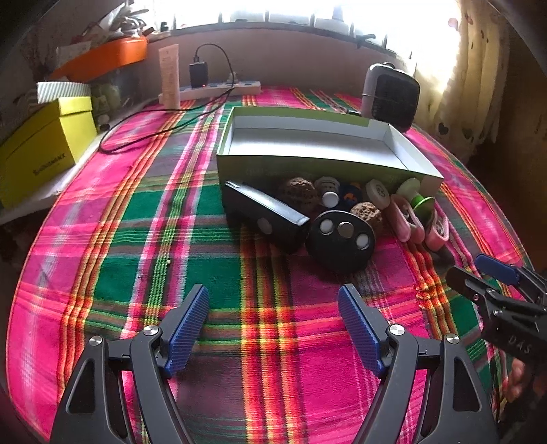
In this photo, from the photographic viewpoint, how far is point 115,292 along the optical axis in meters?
0.11

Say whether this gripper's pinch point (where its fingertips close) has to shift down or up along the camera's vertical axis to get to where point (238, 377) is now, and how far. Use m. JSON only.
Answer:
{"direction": "down", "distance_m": 0.042}

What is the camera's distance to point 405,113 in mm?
305

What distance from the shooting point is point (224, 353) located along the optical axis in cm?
9.9

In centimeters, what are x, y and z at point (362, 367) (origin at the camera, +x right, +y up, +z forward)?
(5.1, -7.8, 9.5)

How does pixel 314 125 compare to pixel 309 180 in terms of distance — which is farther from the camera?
pixel 314 125

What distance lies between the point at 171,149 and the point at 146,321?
0.21 meters

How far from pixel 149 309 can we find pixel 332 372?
4.53 inches

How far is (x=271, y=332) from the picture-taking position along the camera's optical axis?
10.9 centimetres

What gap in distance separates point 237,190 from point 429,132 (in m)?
0.89

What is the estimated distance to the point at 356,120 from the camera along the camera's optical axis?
0.27 metres

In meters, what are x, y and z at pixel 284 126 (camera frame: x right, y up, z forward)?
(0.016, 0.150, 0.271)

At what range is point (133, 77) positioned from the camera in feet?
1.22

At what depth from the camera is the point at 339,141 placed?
0.27m

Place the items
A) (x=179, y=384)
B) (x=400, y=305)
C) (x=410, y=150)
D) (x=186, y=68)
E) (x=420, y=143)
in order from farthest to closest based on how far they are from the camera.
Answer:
1. (x=186, y=68)
2. (x=420, y=143)
3. (x=410, y=150)
4. (x=400, y=305)
5. (x=179, y=384)

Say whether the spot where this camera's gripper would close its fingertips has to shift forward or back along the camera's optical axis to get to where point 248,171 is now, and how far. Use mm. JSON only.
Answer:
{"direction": "forward", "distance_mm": 35}

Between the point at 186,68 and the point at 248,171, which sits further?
the point at 186,68

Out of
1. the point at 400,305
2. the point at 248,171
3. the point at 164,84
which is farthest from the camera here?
the point at 164,84

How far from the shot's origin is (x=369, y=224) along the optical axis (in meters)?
0.14

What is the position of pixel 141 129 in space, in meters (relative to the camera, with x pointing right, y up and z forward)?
(-0.230, 0.179, 0.284)

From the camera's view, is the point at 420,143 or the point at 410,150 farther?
the point at 420,143

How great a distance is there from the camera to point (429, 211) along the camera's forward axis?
6.52 inches

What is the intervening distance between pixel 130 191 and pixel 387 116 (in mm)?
434

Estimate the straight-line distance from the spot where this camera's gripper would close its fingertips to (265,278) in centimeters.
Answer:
0.7

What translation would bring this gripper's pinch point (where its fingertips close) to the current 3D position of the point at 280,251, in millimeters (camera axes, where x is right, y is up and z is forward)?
(5, 21, 15)

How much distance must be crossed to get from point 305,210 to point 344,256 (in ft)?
0.16

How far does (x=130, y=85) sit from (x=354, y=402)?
0.72 meters
